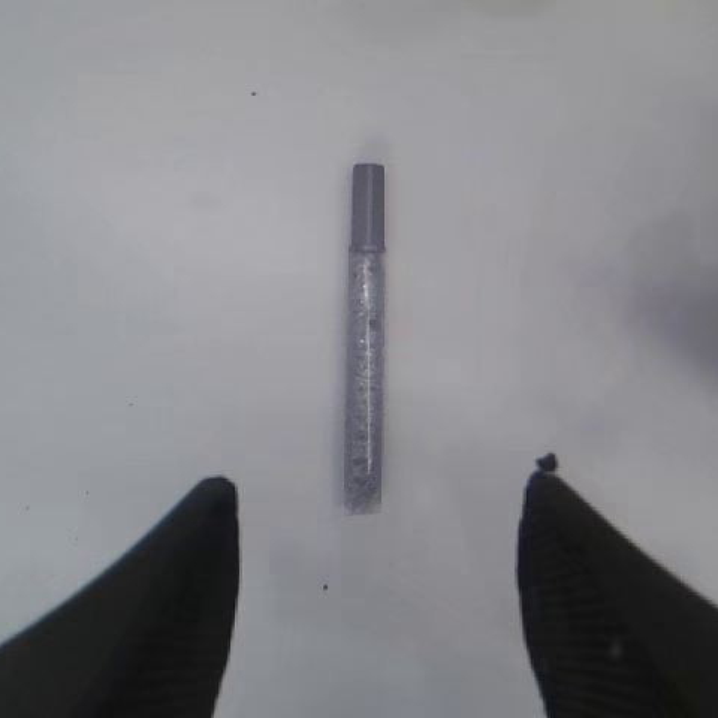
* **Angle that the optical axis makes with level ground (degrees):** 84
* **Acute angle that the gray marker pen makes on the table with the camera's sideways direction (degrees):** 89
